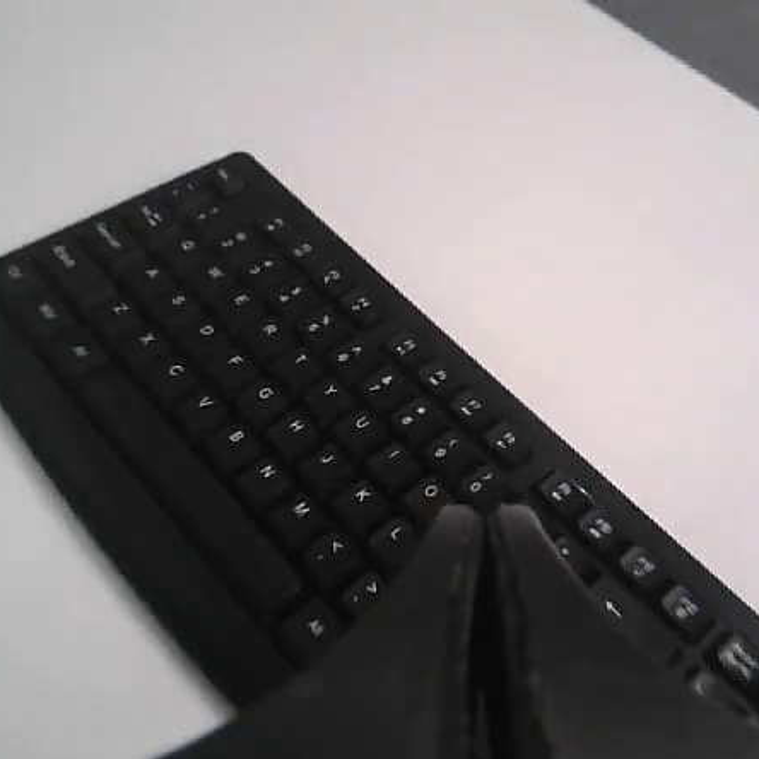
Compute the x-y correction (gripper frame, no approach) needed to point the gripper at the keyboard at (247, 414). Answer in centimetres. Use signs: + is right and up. [-8.3, -4.9]
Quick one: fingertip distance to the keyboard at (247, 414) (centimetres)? 21.0
